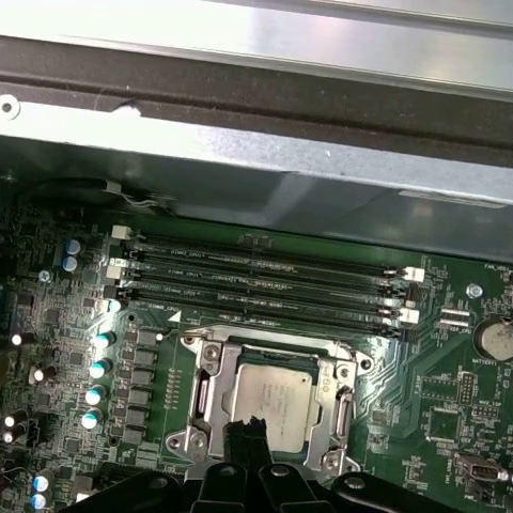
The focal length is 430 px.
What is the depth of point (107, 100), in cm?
7.9
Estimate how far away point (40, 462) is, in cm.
22.5
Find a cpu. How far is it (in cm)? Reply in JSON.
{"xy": [274, 398], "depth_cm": 21.5}
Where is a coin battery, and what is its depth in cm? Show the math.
Pixel: (496, 340)
Edges: (493, 359), (501, 316)
Size in the image = √((501 − 493)² + (359 − 316)²) = 44 px
Real size ≈ 2.3 cm
Depth = focal length × real size ÷ size in the image = 430 × 2.3 ÷ 44 = 22.5 cm
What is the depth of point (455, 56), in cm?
25.0
